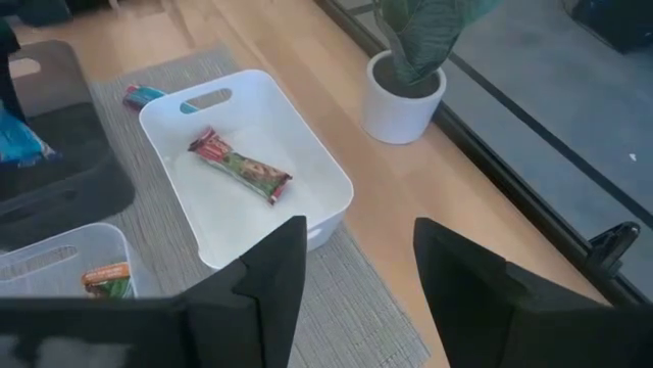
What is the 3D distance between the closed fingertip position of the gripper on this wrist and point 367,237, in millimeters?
250

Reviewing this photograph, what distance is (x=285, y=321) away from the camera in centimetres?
8.6

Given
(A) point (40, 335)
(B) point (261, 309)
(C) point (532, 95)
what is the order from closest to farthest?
(A) point (40, 335) < (B) point (261, 309) < (C) point (532, 95)

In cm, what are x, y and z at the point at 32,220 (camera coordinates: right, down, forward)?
(-25.8, 3.3, 28.6)

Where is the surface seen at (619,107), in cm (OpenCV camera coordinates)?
(170.3, -43.4, 189.9)

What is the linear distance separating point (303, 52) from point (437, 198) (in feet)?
1.000

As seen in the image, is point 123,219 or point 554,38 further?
point 554,38

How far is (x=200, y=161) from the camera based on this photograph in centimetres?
38.1

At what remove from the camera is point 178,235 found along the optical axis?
0.335m

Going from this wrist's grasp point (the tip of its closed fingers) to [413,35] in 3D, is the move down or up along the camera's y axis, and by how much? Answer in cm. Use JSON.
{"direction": "up", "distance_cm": 15.7}

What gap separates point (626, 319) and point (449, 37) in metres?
0.322

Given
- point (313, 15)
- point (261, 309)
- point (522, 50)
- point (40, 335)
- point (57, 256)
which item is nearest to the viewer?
point (40, 335)

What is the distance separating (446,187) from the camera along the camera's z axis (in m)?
0.398

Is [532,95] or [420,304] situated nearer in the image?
[420,304]

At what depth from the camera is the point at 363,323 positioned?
1.000 ft

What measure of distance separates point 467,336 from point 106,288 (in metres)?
0.309

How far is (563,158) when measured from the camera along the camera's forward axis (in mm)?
1553

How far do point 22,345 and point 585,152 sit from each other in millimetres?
2127

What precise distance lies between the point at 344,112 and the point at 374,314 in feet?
0.861

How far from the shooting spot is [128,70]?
0.461m

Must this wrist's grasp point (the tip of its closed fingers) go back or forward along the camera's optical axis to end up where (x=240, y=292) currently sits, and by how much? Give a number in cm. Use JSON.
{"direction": "back", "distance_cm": 4.8}

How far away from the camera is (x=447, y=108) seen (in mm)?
443

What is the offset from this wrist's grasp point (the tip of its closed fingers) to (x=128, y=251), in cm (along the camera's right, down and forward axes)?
(-15.5, 3.2, 13.0)

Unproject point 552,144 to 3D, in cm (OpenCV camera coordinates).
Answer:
(110.4, -18.6, 159.9)

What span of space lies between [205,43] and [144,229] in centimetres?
31.2

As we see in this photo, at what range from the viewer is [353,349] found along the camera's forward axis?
29.2cm

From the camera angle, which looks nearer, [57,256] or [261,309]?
[261,309]
